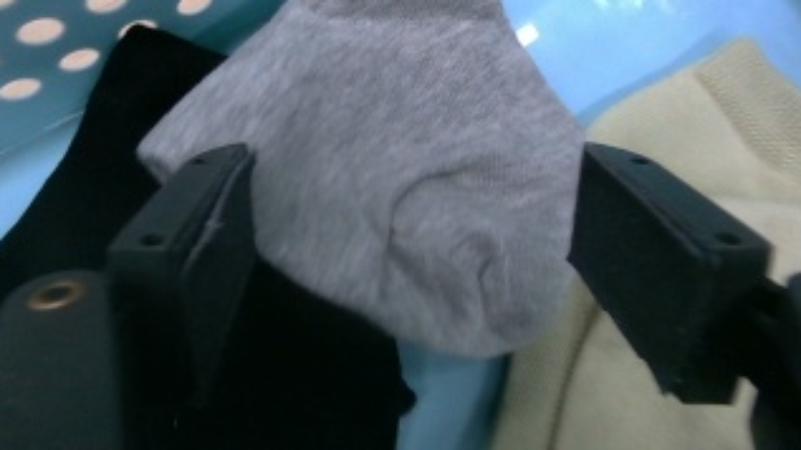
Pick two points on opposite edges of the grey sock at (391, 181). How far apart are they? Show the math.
Physical size ≈ 6.5 cm
Endpoints: (297, 282), (519, 46)
Size in the image = √((519 − 297)² + (282 − 46)²) = 324 px
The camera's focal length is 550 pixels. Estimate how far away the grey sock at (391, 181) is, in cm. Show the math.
Distance = focal length × physical size / size in the image = 550 × 6.5 / 324 = 11.0 cm
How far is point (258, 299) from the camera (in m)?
0.114
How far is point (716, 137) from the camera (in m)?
0.144
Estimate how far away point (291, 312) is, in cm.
11.4
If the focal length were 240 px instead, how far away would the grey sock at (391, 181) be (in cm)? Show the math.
Distance = focal length × physical size / size in the image = 240 × 6.5 / 324 = 4.8 cm
